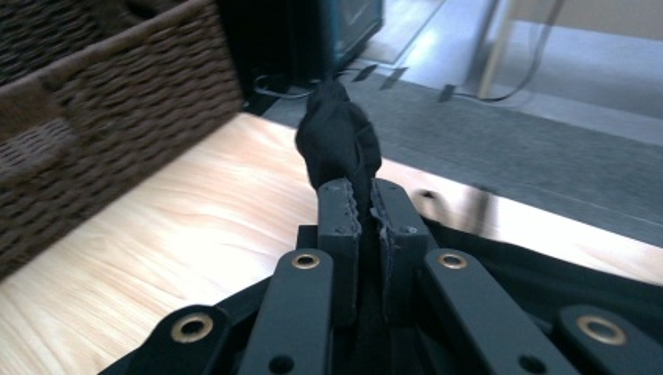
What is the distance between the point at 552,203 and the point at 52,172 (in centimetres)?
129.7

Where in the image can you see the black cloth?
(336,141)

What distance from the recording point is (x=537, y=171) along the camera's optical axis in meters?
1.226

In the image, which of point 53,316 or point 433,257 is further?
point 53,316

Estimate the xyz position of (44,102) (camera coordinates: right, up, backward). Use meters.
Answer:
(-0.201, 0.061, -0.237)

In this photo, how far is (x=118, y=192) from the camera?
12.19 inches

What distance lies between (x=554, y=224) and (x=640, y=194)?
122.7 cm

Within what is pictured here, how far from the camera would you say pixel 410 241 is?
78mm

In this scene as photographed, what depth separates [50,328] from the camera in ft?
0.782

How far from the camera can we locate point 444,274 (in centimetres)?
6.9

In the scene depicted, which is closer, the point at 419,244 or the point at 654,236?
the point at 419,244

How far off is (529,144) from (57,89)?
57.25 inches

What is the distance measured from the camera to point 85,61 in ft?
0.802

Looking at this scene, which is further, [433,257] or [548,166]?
[548,166]

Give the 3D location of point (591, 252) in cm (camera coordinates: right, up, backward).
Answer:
(18.6, -4.6, -23.9)

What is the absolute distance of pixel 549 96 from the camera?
1.495 m

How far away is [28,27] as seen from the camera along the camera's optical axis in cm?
41.3

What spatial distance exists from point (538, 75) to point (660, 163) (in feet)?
1.895
